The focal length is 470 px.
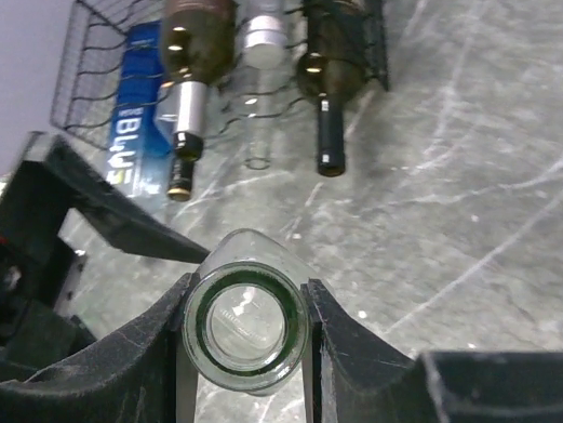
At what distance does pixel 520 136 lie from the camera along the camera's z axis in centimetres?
41.1

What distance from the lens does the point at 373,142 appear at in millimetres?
489

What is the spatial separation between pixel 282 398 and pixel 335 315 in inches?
14.90

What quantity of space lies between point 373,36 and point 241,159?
206 mm

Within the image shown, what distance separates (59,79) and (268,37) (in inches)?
20.02

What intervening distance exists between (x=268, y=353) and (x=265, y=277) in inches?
0.75

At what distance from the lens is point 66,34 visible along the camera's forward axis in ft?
2.508

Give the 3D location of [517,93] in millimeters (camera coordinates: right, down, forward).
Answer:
(211, -106, 426)

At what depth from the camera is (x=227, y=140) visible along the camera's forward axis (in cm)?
60.5

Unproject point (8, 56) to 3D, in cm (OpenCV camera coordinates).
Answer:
(-42.1, -23.8, 71.7)

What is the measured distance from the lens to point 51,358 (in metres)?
0.266

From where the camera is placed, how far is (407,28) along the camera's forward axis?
51.2cm

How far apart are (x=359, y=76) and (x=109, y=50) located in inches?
21.25

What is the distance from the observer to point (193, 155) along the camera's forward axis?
0.413 meters

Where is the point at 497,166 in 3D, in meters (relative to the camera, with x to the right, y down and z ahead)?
(0.189, -0.039, 0.413)

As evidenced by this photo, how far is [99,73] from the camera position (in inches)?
32.24

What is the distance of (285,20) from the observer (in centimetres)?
39.4

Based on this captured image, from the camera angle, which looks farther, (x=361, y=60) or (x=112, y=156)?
(x=112, y=156)

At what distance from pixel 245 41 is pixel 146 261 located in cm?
34.3

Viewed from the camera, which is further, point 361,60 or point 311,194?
point 311,194

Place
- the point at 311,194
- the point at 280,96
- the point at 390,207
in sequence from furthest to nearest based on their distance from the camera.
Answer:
the point at 280,96
the point at 311,194
the point at 390,207

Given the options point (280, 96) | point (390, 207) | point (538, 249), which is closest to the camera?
point (538, 249)

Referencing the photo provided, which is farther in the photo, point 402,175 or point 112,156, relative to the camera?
point 112,156
